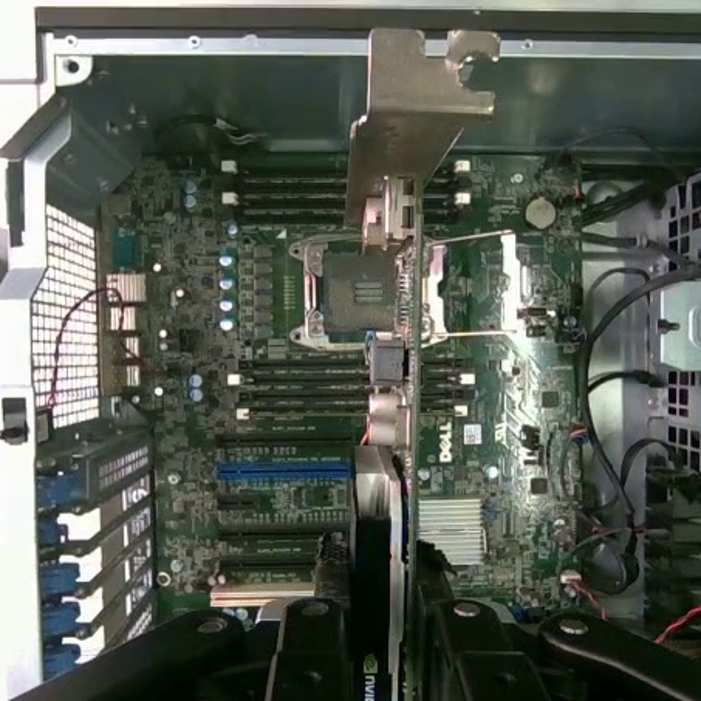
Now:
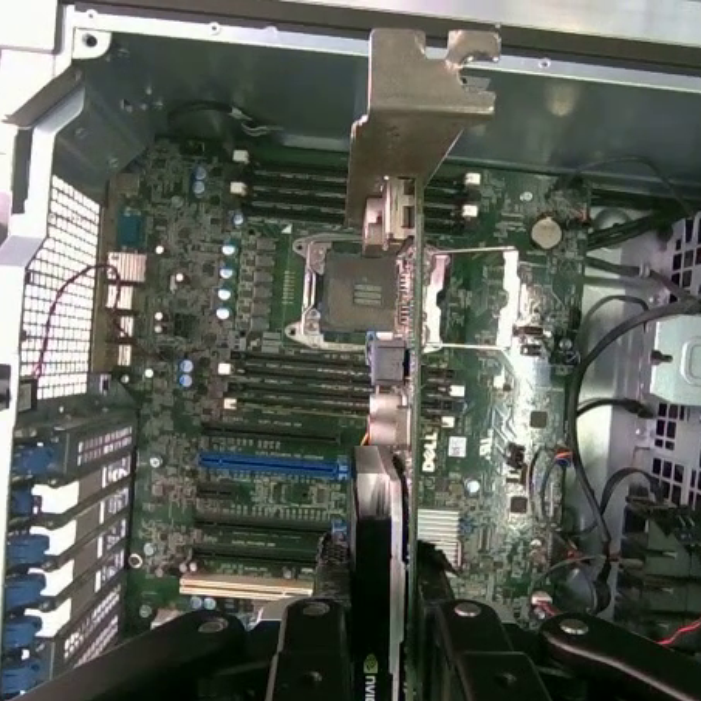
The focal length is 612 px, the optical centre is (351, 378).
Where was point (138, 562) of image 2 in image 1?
[166, 580]
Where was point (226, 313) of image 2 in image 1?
[230, 324]
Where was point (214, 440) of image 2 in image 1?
[230, 451]
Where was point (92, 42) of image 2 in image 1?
[73, 68]
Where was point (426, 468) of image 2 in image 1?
[443, 458]
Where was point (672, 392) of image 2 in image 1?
[682, 359]
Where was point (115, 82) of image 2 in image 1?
[99, 106]
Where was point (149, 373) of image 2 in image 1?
[159, 391]
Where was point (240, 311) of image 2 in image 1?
[243, 321]
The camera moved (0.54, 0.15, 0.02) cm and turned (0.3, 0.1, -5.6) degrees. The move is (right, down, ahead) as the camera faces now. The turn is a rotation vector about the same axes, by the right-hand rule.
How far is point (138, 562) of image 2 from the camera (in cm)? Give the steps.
Same point in image 1: (166, 580)
Lens distortion: small
With the camera's turn undone = (166, 580) rotated by (-0.3, -0.1, 5.6) degrees = (145, 565)
Parallax in x = 145 - 138 = 7 px, too small to triangulate
Depth by eye ~ 40.1 cm
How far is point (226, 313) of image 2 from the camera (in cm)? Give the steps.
Same point in image 1: (230, 324)
Lens distortion: small
With the camera's turn undone = (230, 324) rotated by (-0.3, -0.1, 5.6) degrees = (235, 316)
Parallax in x = 235 - 226 = 9 px, too small to triangulate
Depth by eye ~ 39.2 cm
